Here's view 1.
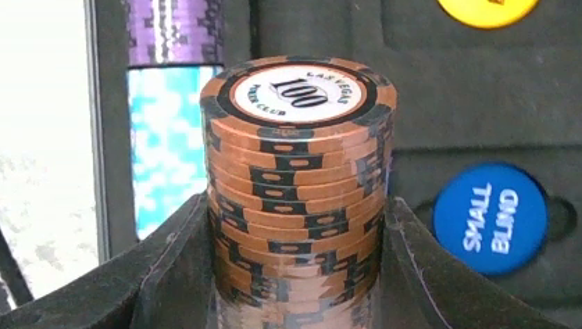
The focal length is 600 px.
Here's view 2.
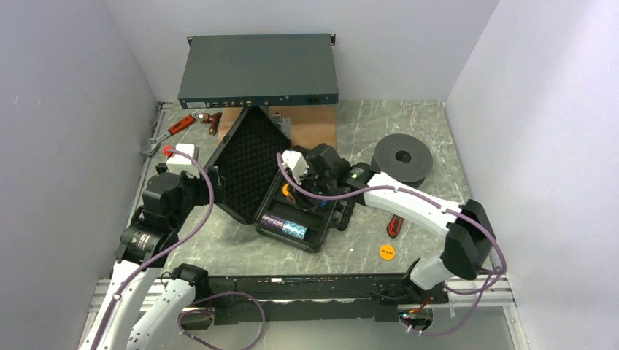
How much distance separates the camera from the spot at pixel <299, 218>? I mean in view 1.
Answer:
about 0.117 m
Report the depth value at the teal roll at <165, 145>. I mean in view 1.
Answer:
about 0.234 m
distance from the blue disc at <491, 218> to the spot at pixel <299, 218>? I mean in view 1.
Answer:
about 0.163 m
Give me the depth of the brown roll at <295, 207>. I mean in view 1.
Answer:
about 0.115 m
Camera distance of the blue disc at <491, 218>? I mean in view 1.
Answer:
about 0.256 m
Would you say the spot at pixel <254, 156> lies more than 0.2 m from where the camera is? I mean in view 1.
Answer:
no
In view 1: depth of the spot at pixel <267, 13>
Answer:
about 0.260 m
